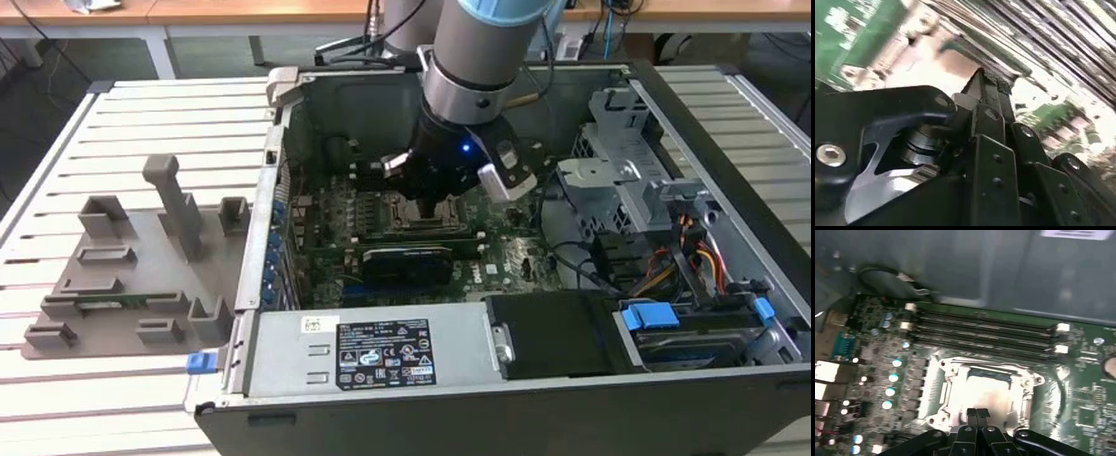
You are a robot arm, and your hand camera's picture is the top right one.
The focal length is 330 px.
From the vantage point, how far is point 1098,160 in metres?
0.222

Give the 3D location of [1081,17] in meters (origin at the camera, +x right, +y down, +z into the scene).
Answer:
(0.052, -0.043, 0.147)

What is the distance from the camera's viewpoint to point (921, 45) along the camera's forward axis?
153 millimetres

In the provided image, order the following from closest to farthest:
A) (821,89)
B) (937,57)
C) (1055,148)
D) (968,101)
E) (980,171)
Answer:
(980,171) → (968,101) → (937,57) → (821,89) → (1055,148)

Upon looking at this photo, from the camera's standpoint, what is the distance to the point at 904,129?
0.352ft

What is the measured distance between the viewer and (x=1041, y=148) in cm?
12.2

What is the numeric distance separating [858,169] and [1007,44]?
0.344ft

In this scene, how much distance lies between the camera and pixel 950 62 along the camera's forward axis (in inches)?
6.27

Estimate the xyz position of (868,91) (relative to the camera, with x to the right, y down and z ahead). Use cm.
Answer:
(-2.9, -0.7, 9.9)

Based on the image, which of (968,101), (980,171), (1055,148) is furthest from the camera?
(1055,148)

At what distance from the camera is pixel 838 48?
0.533 feet

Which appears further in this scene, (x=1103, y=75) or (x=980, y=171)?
(x=1103, y=75)

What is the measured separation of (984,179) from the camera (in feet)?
0.275

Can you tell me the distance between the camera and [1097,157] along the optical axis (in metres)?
0.220

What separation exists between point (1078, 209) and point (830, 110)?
0.070m

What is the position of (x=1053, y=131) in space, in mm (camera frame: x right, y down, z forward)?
(53, 11, 198)

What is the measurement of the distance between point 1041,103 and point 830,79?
0.115 m

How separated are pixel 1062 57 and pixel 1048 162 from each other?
68mm

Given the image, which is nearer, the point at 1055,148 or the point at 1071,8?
the point at 1071,8

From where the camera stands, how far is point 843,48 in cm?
16.2

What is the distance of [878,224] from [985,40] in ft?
0.354

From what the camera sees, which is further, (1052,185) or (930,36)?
(930,36)
